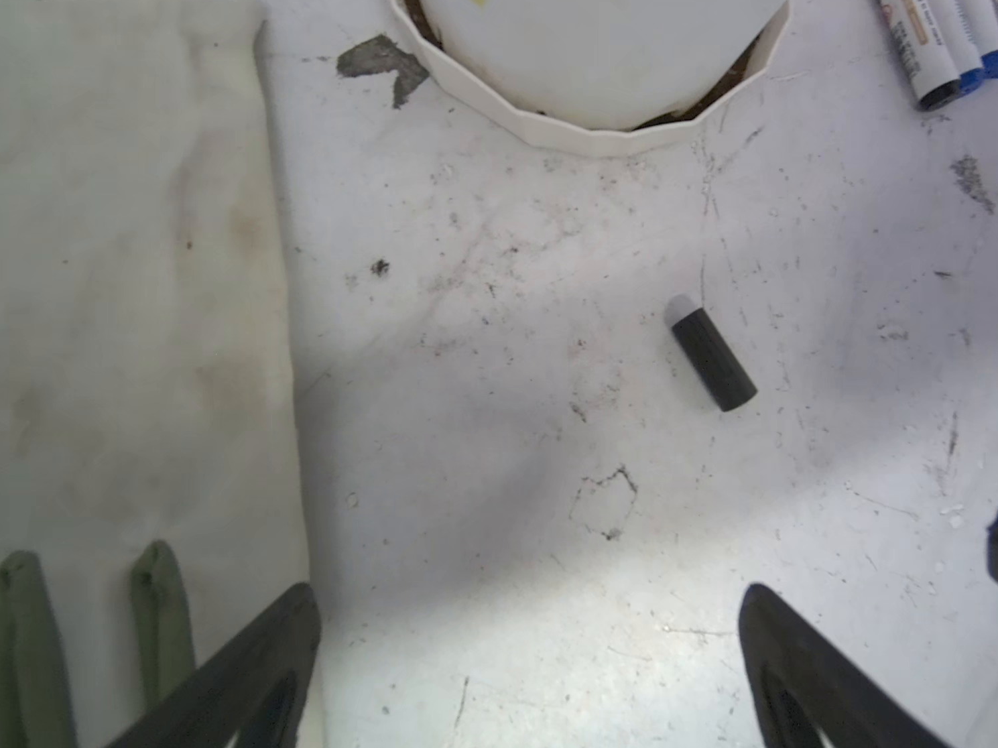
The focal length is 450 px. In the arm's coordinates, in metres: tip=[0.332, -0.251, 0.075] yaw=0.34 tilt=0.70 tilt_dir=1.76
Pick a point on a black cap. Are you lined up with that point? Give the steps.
Black cap: at (713, 359)
Going straight down, the gripper lands at: (507, 561)
Offset right in the picture ≈ 0.070 m
Offset up in the picture ≈ 0.062 m
Picture right, in the arm's axes = (cos(yaw), sin(yaw)) = (cos(0.34), sin(0.34)) = (0.943, 0.333)
Picture up, in the arm's axes = (-sin(yaw), cos(yaw)) = (-0.333, 0.943)
Move = offset right × picture right + offset up × picture up = 0.070 × (0.943, 0.333) + 0.062 × (-0.333, 0.943) = (0.045, 0.082) m
Target = tip + move = (0.332, -0.251) + (0.045, 0.082) = (0.377, -0.169) m
Length of the move = √(0.045² + 0.082²) = 0.094 m
Lined up (within 0.02 m)? 0.094 ≥ 0.02, so no
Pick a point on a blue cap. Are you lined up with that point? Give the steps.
Blue cap: at (994, 61)
Going straight down, the gripper lands at: (507, 561)
Offset right in the picture ≈ 0.212 m
Offset up in the picture ≈ 0.190 m
Picture right, in the arm's axes = (cos(yaw), sin(yaw)) = (cos(0.34), sin(0.34)) = (0.943, 0.333)
Picture up, in the arm's axes = (-sin(yaw), cos(yaw)) = (-0.333, 0.943)
Move = offset right × picture right + offset up × picture up = 0.212 × (0.943, 0.333) + 0.190 × (-0.333, 0.943) = (0.137, 0.250) m
Target = tip + move = (0.332, -0.251) + (0.137, 0.250) = (0.469, -0.001) m
Length of the move = √(0.137² + 0.250²) = 0.285 m
Lined up (within 0.02 m)? 0.285 ≥ 0.02, so no
